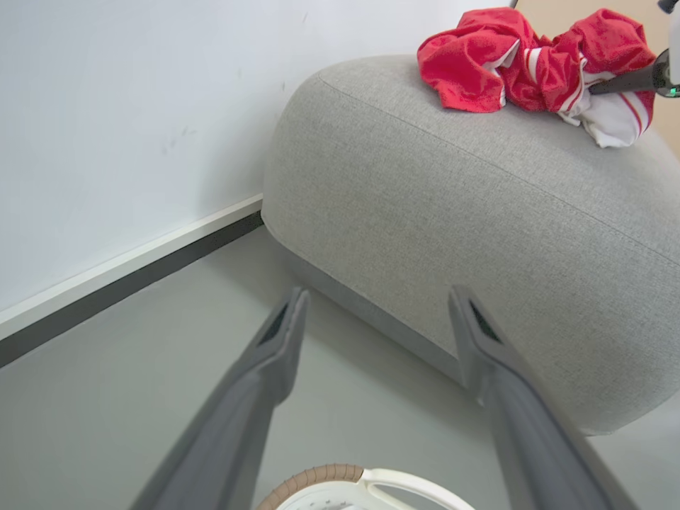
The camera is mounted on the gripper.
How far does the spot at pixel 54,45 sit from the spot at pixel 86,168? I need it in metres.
0.117 metres
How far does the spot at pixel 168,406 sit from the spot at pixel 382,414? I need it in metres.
0.261 metres
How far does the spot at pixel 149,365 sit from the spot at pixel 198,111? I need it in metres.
0.324 metres
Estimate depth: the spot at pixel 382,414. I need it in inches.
17.6 inches
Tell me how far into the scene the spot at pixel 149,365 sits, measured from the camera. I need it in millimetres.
436 millimetres
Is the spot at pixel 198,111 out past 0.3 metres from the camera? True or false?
true
